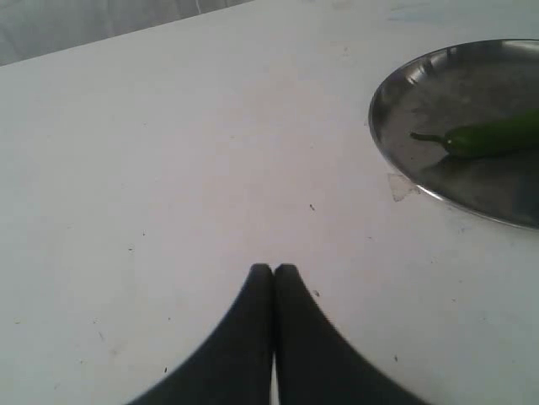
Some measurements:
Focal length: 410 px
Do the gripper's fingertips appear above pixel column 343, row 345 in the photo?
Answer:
yes
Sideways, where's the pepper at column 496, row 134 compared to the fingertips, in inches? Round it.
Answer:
right: 6 inches
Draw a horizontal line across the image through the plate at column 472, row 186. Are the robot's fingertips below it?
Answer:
yes
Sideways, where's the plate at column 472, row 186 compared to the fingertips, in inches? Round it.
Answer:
right: 6 inches
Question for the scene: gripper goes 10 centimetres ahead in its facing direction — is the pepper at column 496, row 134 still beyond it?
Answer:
yes
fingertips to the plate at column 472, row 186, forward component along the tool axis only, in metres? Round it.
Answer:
0.18 metres
